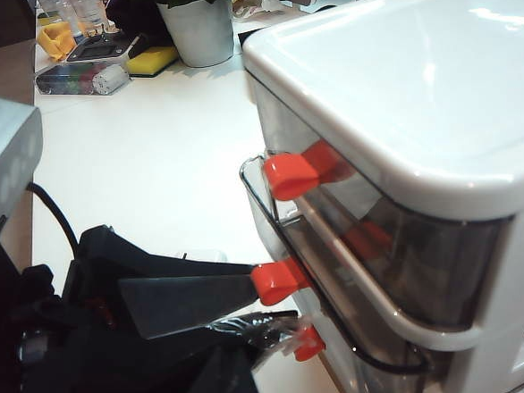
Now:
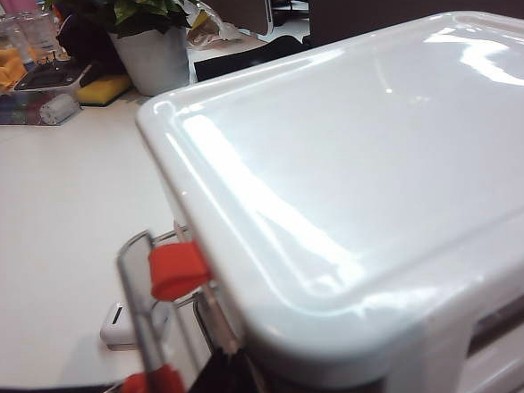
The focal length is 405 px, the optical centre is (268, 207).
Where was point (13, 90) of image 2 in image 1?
[66, 62]
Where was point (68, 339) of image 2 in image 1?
hidden
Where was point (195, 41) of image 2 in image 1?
[237, 13]
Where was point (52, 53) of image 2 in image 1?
[100, 26]
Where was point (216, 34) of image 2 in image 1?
[259, 6]
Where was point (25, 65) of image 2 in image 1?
[75, 38]
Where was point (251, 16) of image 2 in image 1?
out of view
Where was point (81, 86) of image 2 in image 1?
[130, 57]
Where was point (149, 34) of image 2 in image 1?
[198, 4]
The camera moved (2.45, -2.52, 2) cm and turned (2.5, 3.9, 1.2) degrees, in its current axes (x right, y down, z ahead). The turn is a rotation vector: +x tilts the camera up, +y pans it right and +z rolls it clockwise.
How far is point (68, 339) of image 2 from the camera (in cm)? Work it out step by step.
In image 1: hidden, so can't triangulate
Estimated depth ≈ 37.8 cm
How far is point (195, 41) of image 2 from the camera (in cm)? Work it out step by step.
In image 1: (237, 13)
Lens distortion: small
Without the rotation = (237, 13) rotated by (-2.5, -3.9, -1.2) degrees = (206, 34)
Shift in x = 206 − 195 = 11 px
Pixels from centre = 206 − 268 = -62 px
Depth = (focal length × move right − pixels from centre × move ahead) ÷ shift = (405 × 2.45 − (-62) × 2) ÷ 11 = (992.25 − (-124)) ÷ 11 = 1116.25 ÷ 11 = 101.5 cm
